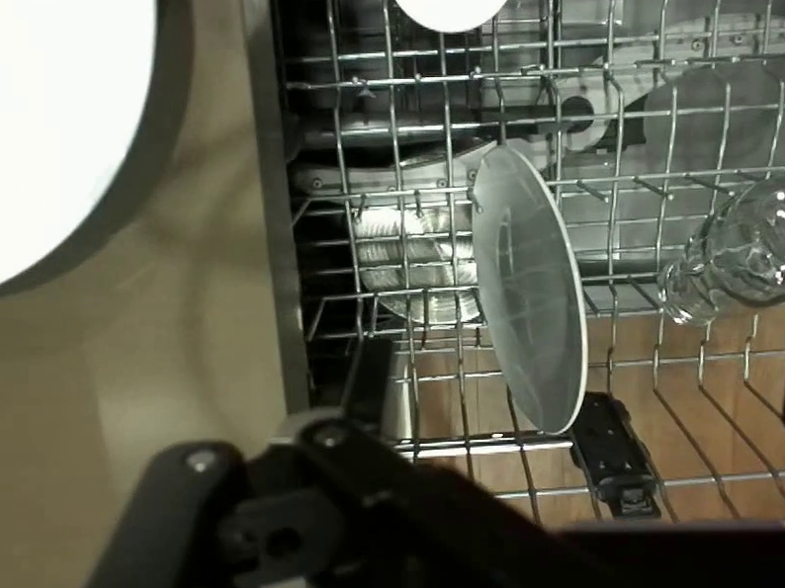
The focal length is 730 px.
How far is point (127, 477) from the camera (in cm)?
27.9
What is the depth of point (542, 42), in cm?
55.8
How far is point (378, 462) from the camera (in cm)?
10.9
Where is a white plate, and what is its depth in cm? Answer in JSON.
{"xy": [523, 256], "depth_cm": 50.6}
